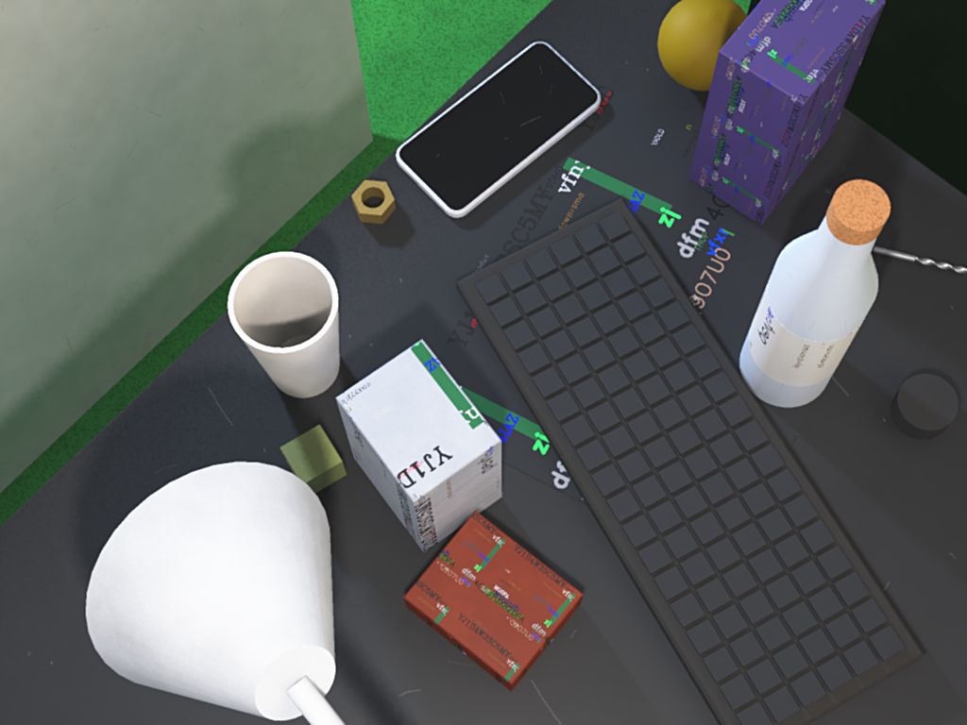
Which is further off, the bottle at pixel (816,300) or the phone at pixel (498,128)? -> phone
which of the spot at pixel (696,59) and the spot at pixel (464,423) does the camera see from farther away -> spot at pixel (696,59)
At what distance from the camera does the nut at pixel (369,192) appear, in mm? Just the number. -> 1048
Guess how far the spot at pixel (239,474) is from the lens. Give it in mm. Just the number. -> 720
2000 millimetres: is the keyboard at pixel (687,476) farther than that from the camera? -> no
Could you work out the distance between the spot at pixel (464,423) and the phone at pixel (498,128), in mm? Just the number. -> 278
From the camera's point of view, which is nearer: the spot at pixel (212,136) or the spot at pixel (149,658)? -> spot at pixel (149,658)
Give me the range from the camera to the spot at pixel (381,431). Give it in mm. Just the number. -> 868
